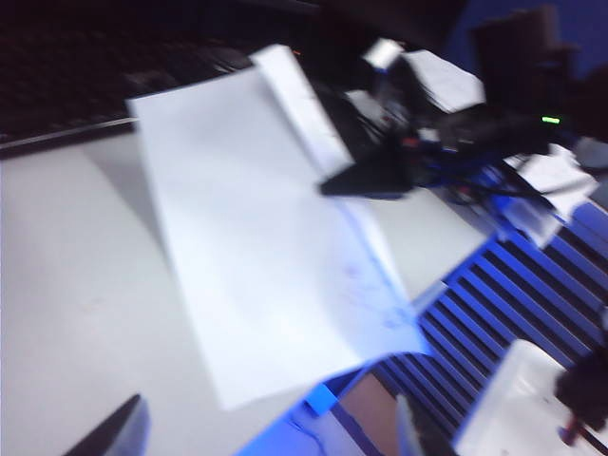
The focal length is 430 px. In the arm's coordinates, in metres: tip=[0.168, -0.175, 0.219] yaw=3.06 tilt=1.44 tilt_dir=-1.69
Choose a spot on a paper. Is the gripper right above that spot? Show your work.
Paper: pixel (257, 257)
Going straight down, the gripper lands: below the image
Error right in the image ≈ 0.016 m
Error up in the image ≈ 0.233 m
Image right, in the arm's axes = (cos(yaw), sin(yaw)) = (cos(3.06), sin(3.06)) = (-0.997, 0.082)
Image up, in the arm's axes = (-sin(yaw), cos(yaw)) = (-0.082, -0.997)
Move = error right · image right + error up · image up = 0.016 · (-0.997, 0.082) + 0.233 · (-0.082, -0.997) = (-0.035, -0.231) m
Goal = tip + move = (0.168, -0.175) + (-0.035, -0.231) = (0.133, -0.406) m
Distance to move = √((-0.035)² + (-0.231)²) = 0.234 m
Lined up (within 0.02 m)? 0.234 ≥ 0.02, so no
